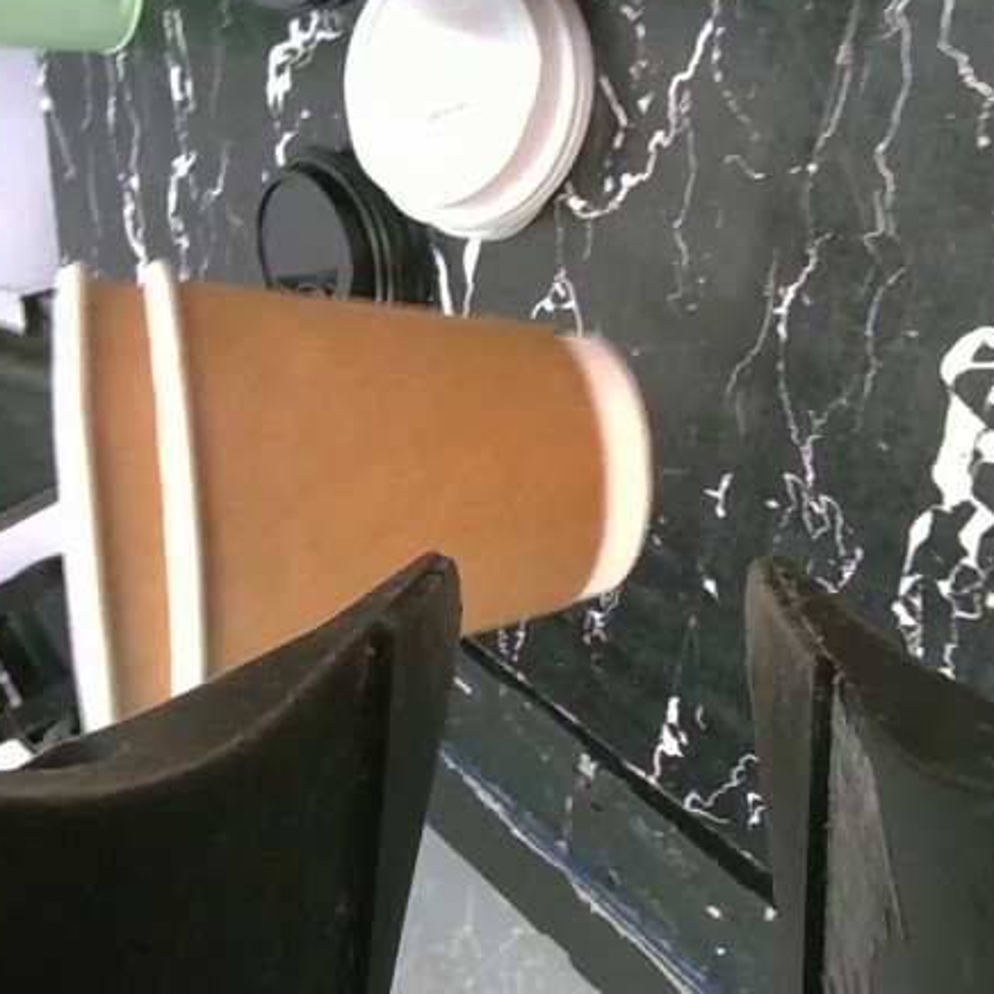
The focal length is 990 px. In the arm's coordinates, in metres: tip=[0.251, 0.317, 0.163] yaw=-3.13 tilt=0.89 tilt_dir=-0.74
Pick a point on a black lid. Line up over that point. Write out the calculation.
Black lid: pixel (340, 247)
Spot straight below the gripper: (990, 392)
Offset right in the picture: about -0.246 m
Offset up in the picture: about 0.023 m
Picture right, in the arm's axes = (cos(yaw), sin(yaw)) = (cos(-3.13), sin(-3.13)) = (-1.000, -0.012)
Picture up, in the arm's axes = (-sin(yaw), cos(yaw)) = (0.012, -1.000)
Move = offset right * picture right + offset up * picture up = -0.246 * (-1.000, -0.012) + 0.023 * (0.012, -1.000) = (0.246, -0.020) m
Goal = tip + move = (0.251, 0.317) + (0.246, -0.020) = (0.497, 0.297) m
Distance to move = sqrt(0.246^2 + (-0.020)^2) = 0.247 m
Lined up to begin with (within 0.02 m)? 0.247 >= 0.02, so no
